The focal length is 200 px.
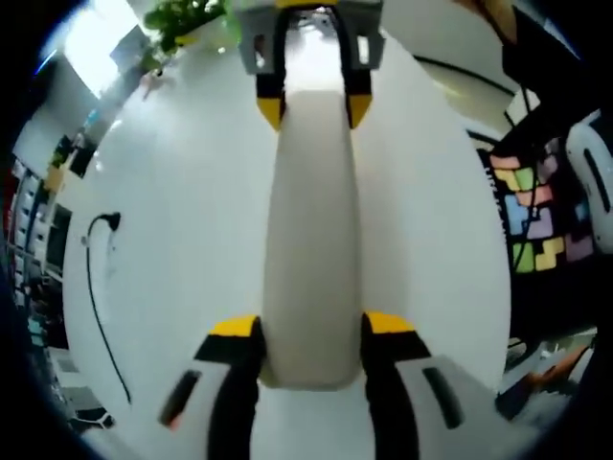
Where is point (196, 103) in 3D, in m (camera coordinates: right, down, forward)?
(-0.232, -0.242, 0.295)

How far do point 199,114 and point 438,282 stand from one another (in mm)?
426

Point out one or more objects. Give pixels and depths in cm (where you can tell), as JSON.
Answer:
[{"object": "black cable", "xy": [92, 288]}, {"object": "long beige cutlery case", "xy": [313, 248], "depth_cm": 10.1}]

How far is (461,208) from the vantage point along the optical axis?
0.566 feet

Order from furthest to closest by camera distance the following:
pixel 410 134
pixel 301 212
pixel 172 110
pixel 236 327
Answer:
pixel 172 110, pixel 410 134, pixel 301 212, pixel 236 327

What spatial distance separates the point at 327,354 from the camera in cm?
8.4

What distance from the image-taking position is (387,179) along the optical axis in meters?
0.191

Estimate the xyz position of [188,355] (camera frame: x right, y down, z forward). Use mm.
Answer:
(-139, 144, 155)

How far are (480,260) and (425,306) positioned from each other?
82 mm

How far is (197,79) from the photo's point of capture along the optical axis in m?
0.350

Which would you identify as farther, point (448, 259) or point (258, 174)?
point (258, 174)

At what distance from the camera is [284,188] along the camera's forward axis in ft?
0.369

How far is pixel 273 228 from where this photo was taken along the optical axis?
10.7 centimetres

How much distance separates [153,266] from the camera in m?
0.194

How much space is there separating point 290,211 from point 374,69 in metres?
0.124

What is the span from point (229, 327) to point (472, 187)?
0.266 m

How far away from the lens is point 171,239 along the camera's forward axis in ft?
0.662

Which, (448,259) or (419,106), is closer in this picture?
(448,259)
